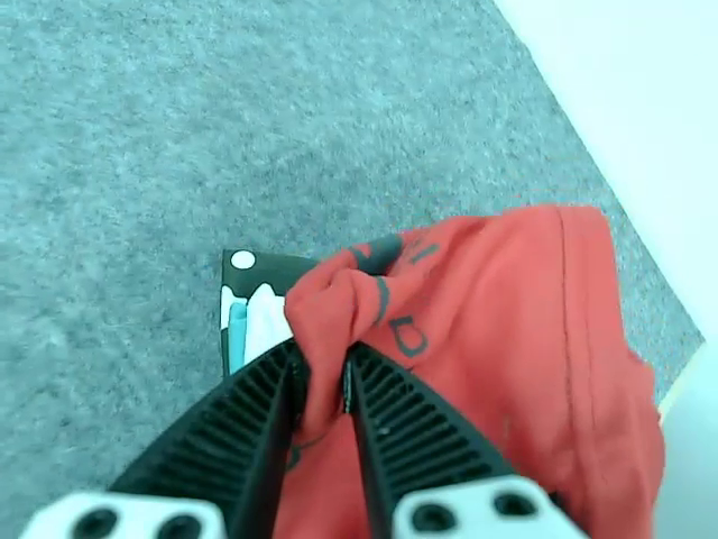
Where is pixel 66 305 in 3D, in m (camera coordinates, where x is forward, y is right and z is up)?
(0.249, -0.135, -0.021)

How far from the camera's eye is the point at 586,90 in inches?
18.25

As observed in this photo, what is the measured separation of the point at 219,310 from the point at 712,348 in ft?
1.458

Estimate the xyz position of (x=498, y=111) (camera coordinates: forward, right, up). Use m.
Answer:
(0.415, 0.124, 0.122)

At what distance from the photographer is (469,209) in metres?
0.369

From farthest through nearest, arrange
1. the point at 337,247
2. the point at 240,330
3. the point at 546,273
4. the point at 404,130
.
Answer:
the point at 404,130
the point at 337,247
the point at 240,330
the point at 546,273

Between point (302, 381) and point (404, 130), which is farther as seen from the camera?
point (404, 130)

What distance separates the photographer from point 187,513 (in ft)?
0.234

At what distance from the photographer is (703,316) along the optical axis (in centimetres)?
47.8

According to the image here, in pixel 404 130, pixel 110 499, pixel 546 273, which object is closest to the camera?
pixel 110 499

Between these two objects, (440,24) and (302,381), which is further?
(440,24)

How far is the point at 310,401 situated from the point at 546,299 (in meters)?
0.071

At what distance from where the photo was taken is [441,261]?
147 mm

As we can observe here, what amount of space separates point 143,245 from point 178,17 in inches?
6.39

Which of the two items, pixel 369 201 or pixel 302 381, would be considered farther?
pixel 369 201

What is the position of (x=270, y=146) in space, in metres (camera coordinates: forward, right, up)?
(0.325, -0.048, 0.074)

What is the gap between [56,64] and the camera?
29.1cm

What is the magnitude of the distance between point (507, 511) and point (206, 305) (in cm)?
22.4

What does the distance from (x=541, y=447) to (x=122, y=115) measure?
0.903 feet

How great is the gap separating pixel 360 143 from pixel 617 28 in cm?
25.2

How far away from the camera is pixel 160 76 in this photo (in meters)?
0.313

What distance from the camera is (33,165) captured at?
267mm

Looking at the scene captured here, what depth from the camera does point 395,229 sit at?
33.9 centimetres
